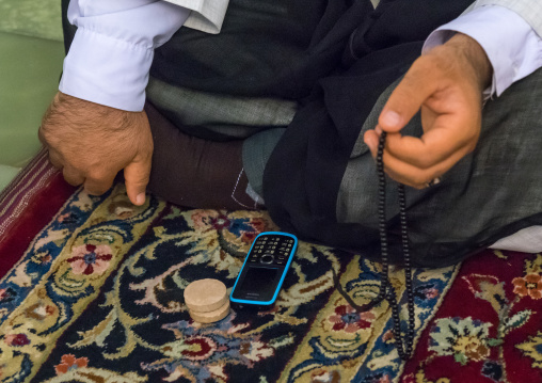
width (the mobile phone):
4.9 centimetres.
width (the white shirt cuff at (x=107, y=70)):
9.8 centimetres.
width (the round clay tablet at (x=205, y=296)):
4.5 centimetres.
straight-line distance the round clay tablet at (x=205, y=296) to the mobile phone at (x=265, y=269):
8.0 centimetres.
